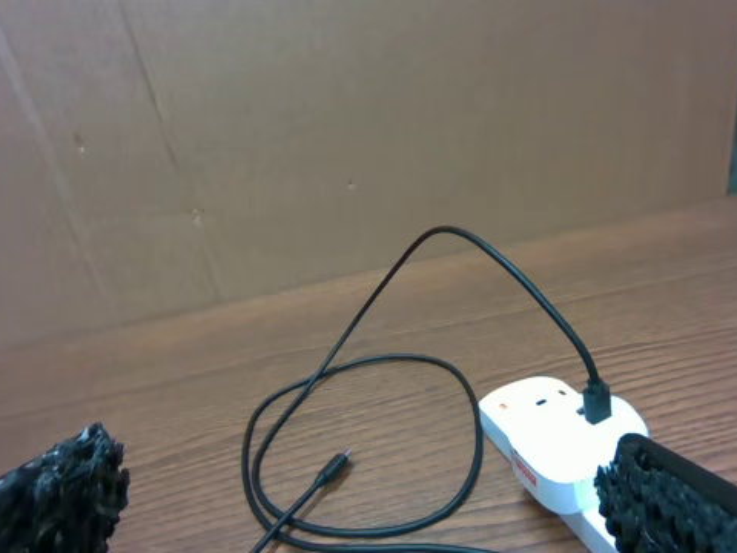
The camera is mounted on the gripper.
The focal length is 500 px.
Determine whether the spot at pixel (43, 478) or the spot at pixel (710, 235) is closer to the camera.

I'd say the spot at pixel (43, 478).

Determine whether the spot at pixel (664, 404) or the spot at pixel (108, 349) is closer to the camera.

I'd say the spot at pixel (664, 404).

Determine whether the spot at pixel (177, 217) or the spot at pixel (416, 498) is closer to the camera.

I'd say the spot at pixel (416, 498).

